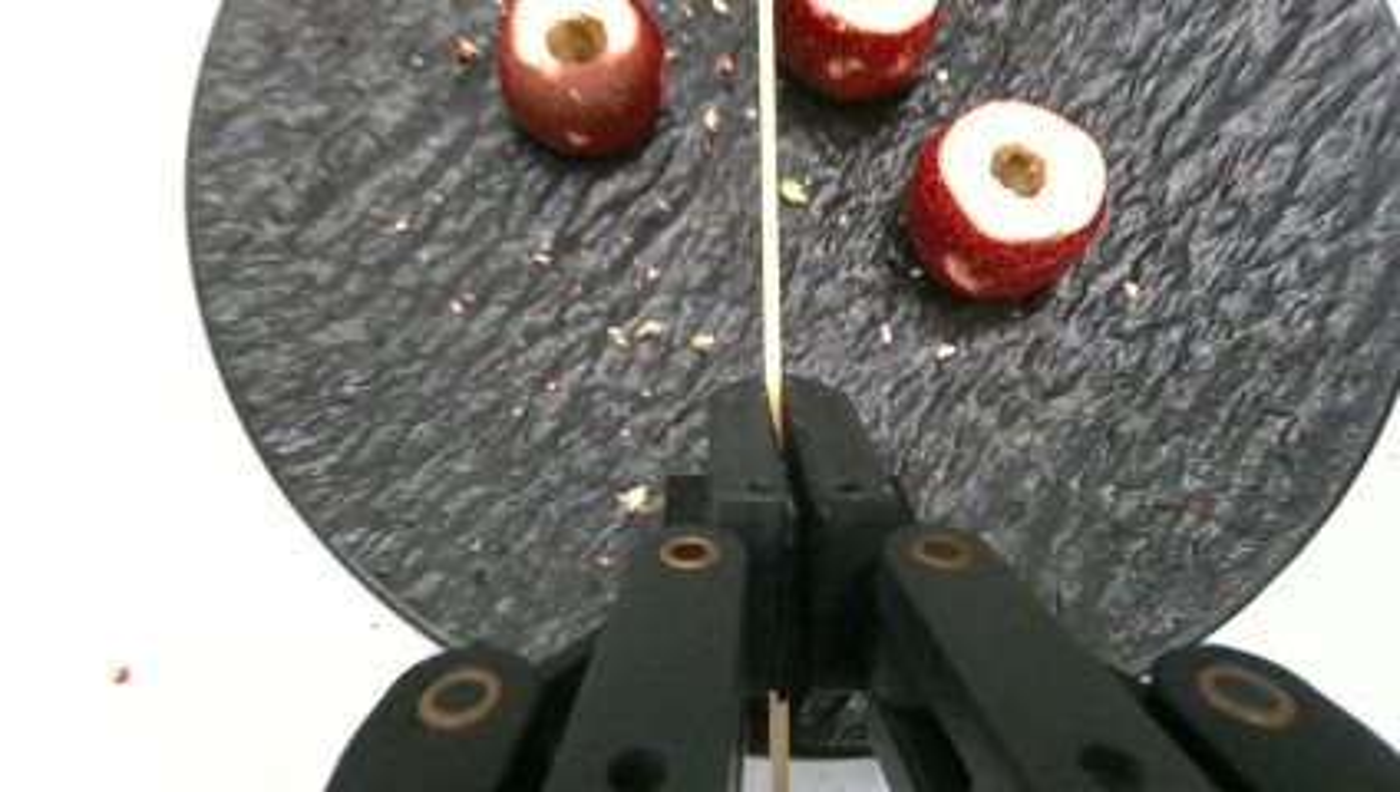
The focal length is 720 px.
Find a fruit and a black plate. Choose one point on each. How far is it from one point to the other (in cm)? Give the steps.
Fruit: at (1008, 179), depth ≈ 11.7 cm
Black plate: at (1140, 437), depth ≈ 11.5 cm
Gap across the image ≈ 4.7 cm
Depth gap = 11.7 - 11.5 = 0.2 cm
Total distance = √(gap across the image² + depth gap²) = √(4.7² + 0.2²) = 4.7 cm
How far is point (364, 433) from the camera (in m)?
0.11
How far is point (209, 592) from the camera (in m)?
0.13
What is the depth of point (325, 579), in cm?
12.7
